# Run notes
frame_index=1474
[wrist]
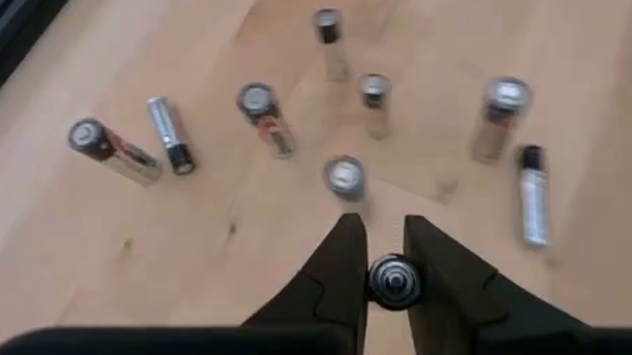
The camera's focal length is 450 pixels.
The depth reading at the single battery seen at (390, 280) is 87 millimetres.
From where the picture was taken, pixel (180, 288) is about 205 millimetres away.
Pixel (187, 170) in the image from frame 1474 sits 222 millimetres from the camera.
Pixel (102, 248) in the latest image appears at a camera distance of 218 millimetres.
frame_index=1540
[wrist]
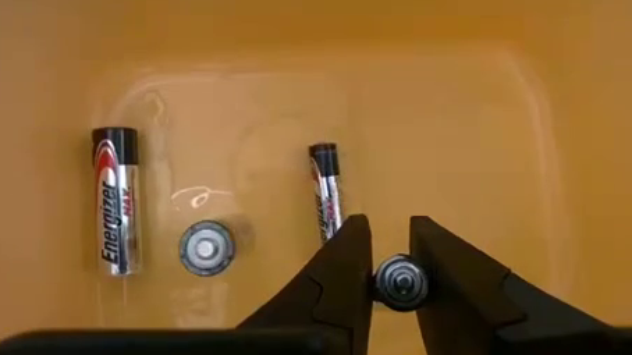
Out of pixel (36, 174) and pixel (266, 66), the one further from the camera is pixel (266, 66).
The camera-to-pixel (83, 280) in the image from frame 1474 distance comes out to 215 millimetres.
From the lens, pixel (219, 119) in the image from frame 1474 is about 229 millimetres away.
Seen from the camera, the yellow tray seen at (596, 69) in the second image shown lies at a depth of 149 millimetres.
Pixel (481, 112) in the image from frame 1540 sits 179 millimetres from the camera.
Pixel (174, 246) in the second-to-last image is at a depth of 212 millimetres.
